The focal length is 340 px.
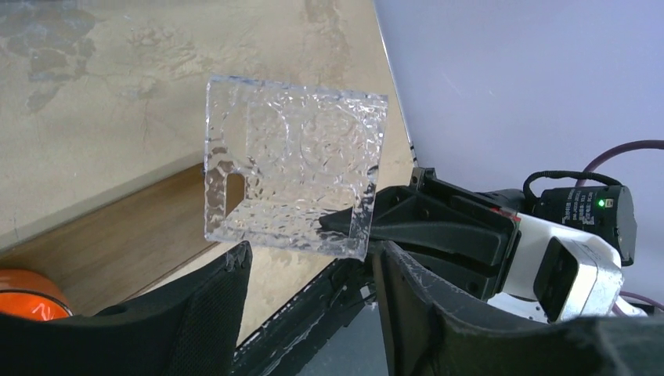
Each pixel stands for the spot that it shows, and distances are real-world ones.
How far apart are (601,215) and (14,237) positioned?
1.636 feet

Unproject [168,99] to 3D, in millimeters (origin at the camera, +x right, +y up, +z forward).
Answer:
(-202, 111, 402)

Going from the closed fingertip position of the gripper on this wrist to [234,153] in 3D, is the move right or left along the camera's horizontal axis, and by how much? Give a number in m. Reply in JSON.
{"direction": "left", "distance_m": 0.051}

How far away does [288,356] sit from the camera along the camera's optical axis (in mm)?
530

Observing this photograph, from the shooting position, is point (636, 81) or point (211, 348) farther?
point (636, 81)

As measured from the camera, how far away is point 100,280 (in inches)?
13.30

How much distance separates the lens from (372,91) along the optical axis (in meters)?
0.665

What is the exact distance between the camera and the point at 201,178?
1.334 ft

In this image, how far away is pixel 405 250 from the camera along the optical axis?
0.789 feet

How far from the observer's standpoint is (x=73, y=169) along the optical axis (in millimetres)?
340

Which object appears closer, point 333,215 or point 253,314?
point 333,215

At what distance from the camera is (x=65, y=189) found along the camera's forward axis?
0.336 meters

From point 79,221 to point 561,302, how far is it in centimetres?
40.2

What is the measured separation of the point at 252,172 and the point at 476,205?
0.152m

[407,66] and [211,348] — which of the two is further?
[407,66]

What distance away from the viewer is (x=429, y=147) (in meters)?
0.793

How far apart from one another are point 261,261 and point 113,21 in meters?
0.346

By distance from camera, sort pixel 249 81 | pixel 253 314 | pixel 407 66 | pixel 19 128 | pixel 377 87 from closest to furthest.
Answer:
pixel 249 81 → pixel 19 128 → pixel 253 314 → pixel 377 87 → pixel 407 66

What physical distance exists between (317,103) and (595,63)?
0.557 m

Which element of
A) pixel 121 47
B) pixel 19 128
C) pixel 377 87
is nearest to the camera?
pixel 19 128

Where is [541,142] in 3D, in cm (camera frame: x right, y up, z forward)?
(38.5, 9.1, 62.9)

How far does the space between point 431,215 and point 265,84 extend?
14.7cm

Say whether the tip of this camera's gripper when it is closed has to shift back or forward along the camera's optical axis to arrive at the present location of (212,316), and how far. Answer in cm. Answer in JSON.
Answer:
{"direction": "back", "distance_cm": 5.6}

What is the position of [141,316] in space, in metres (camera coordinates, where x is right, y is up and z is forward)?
(-0.040, -0.025, 0.068)

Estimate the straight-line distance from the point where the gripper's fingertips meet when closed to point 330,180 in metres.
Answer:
0.055

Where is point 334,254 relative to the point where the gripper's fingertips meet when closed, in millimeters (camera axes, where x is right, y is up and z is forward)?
(6, -14, 56)

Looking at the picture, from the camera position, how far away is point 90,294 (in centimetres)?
33.2
